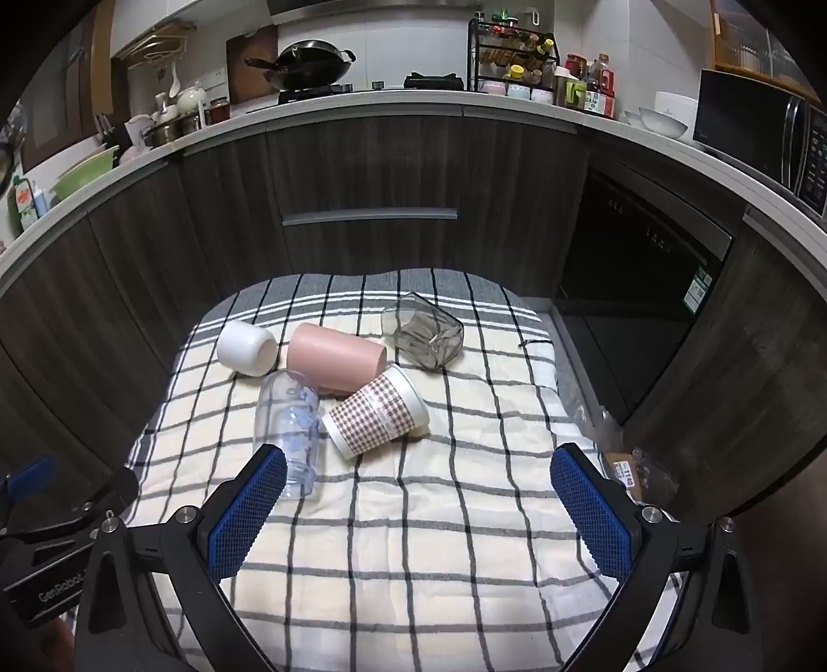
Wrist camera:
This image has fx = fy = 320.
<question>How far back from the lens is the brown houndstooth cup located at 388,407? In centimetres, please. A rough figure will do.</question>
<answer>About 30 cm from the camera.</answer>
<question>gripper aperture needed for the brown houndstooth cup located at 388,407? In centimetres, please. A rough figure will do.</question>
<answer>6 cm</answer>
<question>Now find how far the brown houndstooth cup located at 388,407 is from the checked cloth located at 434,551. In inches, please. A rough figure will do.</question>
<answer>Best guess: 6 in.</answer>
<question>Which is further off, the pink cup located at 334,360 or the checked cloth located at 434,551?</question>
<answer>It would be the pink cup.</answer>
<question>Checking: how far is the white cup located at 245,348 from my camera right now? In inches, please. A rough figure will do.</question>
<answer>Its depth is about 14 in.</answer>
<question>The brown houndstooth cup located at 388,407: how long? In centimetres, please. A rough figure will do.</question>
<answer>I'd guess 9 cm.</answer>
